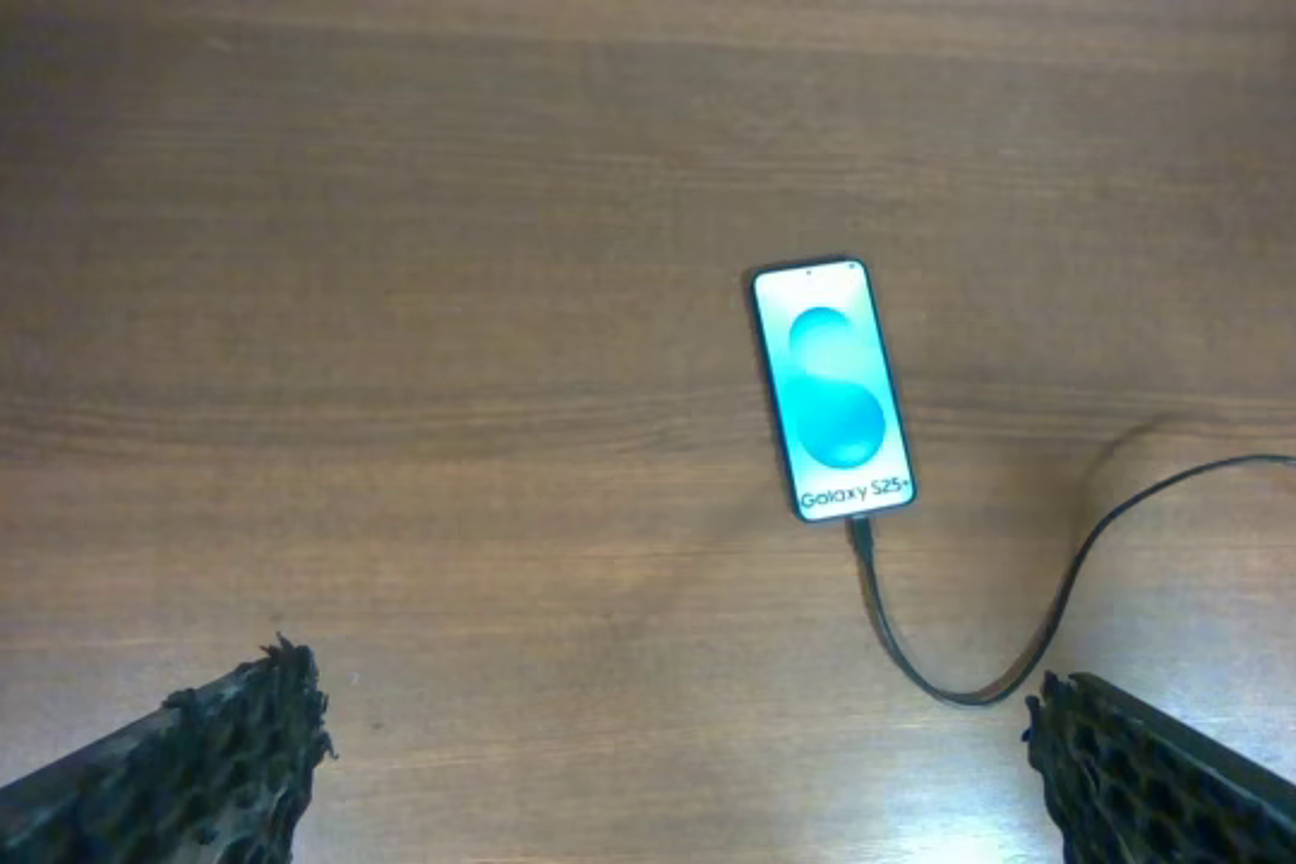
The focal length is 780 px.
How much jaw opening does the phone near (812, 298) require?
Best guess: 76 millimeters.
